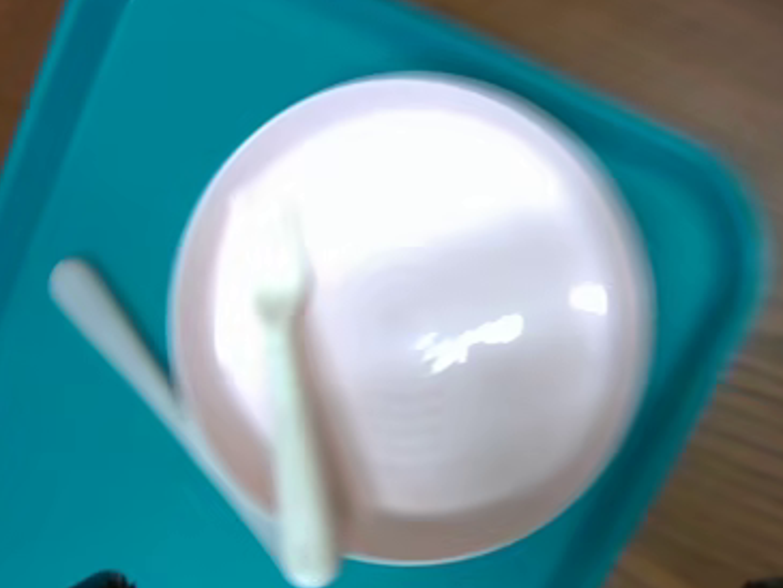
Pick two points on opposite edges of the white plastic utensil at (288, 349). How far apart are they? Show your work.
Physical size: about 15.4 cm
Edges: (271, 203), (317, 587)
Apparent size = sqrt((317 - 271)^2 + (587 - 203)^2) = 387 px
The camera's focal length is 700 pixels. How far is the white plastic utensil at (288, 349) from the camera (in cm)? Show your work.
Depth = focal length * physical size / apparent size = 700 * 15.4 / 387 = 27.9 cm
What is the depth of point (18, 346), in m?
0.325
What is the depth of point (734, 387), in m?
0.268
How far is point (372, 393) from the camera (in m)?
0.287
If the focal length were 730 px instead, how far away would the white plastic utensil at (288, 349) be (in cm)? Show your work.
Depth = focal length * physical size / apparent size = 730 * 15.4 / 387 = 29.0 cm
